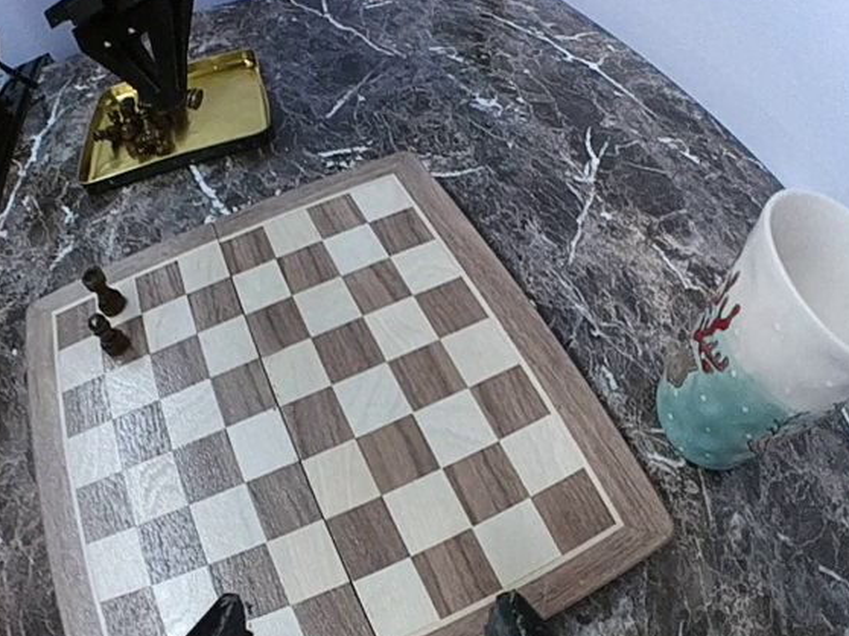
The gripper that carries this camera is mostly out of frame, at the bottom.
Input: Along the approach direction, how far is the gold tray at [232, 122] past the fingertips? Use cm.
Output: ~40.8 cm
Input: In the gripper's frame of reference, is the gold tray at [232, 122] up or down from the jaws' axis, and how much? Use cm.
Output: up: 9.3 cm
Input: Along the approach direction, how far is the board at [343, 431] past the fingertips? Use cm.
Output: ~14.4 cm
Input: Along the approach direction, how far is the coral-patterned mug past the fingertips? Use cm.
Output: ~8.5 cm
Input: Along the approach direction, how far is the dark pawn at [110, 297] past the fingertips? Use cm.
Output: ~20.9 cm
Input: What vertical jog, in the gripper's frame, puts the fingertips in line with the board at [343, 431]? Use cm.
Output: down: 5.1 cm
